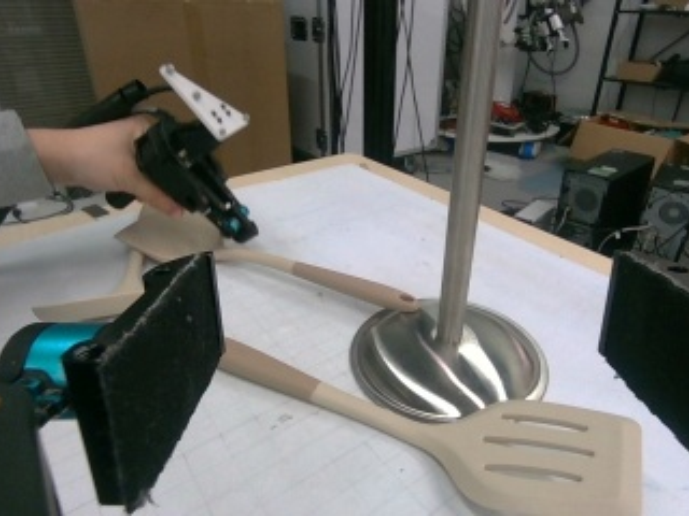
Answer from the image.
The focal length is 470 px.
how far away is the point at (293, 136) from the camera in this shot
around 2558mm

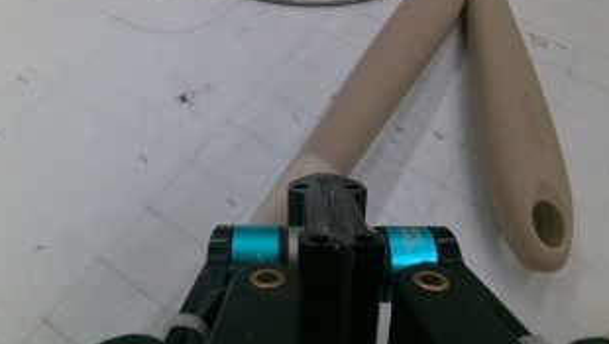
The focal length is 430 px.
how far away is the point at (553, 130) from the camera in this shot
around 138mm

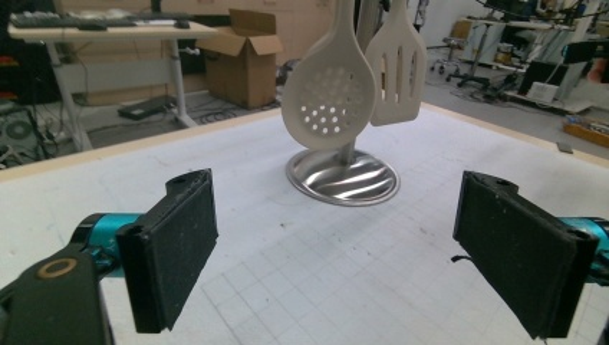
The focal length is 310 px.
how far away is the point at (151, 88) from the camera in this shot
around 2327mm

